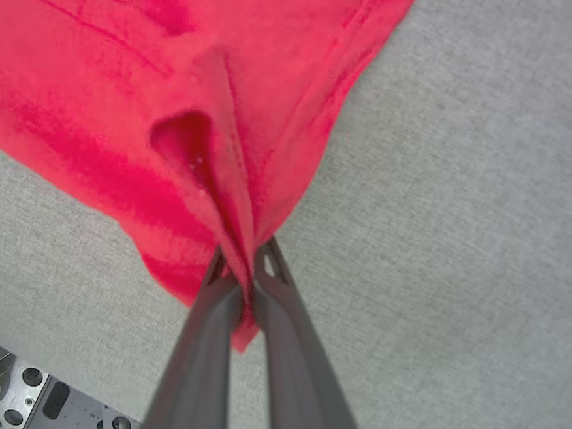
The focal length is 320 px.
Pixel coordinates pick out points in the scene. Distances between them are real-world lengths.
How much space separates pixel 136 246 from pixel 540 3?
215mm

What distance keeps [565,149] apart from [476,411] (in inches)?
5.41

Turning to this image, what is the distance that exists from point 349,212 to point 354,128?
0.123ft

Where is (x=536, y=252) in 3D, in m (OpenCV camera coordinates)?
(0.118, 0.018, 0.164)

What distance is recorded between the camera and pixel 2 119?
5.36 inches

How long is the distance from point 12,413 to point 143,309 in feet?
1.417

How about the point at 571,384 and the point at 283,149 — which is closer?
the point at 283,149

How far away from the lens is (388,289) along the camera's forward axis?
0.161 metres

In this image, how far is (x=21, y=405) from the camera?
370 millimetres

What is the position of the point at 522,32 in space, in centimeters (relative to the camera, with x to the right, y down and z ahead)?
(10.4, -8.0, 15.1)

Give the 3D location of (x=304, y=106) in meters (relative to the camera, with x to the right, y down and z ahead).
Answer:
(0.008, -0.048, 0.143)

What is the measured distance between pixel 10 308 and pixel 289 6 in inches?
8.40

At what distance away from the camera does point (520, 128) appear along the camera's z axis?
155mm

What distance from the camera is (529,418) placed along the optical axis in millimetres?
181

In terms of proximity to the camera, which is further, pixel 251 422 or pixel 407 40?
pixel 251 422

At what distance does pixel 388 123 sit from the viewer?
14.9 cm

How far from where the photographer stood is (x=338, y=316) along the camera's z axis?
0.162 meters

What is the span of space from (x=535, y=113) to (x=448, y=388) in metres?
0.140

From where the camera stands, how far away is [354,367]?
169mm

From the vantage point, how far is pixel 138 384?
0.170 metres

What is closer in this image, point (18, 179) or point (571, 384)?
point (18, 179)
